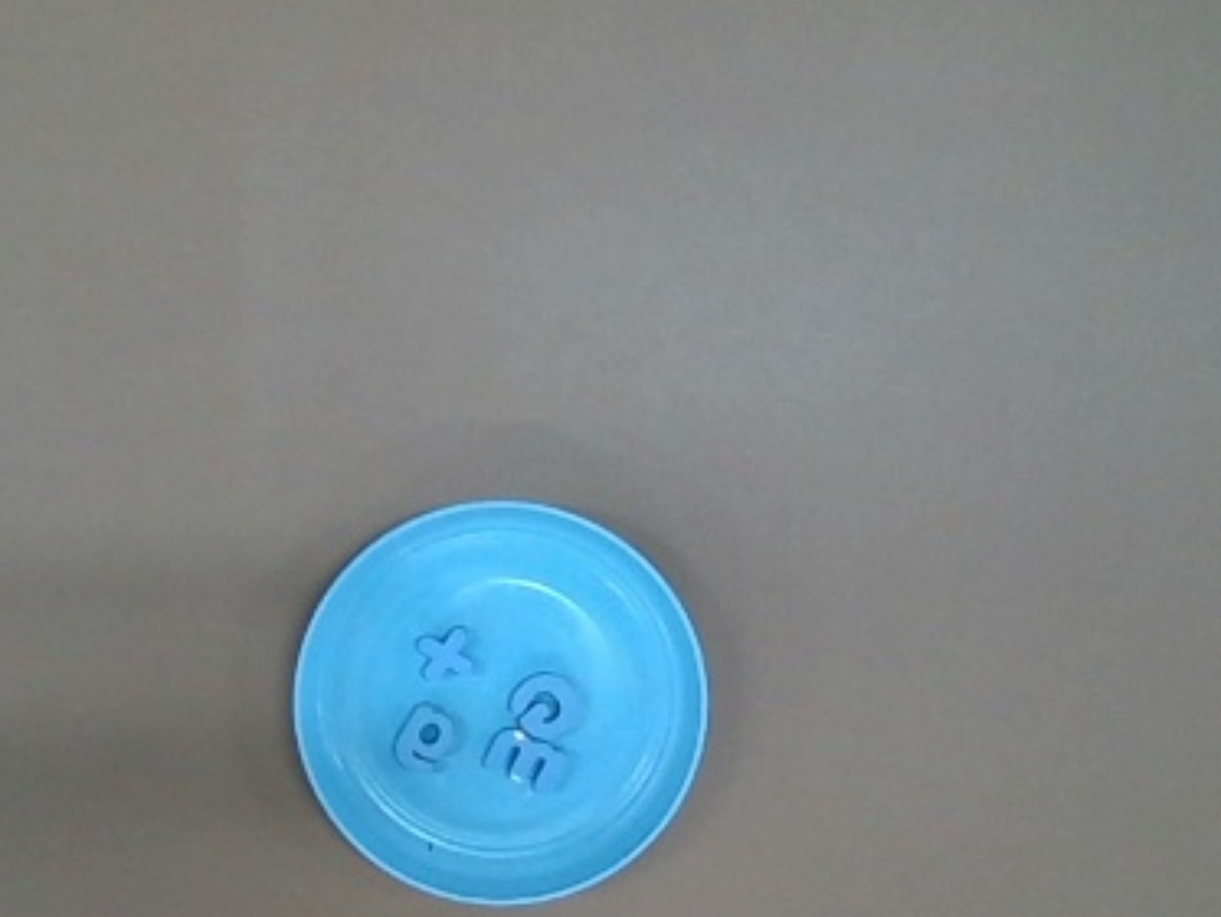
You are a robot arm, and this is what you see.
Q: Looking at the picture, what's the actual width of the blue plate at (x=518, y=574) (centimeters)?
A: Around 19.9cm across.
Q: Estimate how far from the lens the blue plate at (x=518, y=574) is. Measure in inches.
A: I'd estimate 24.3in.
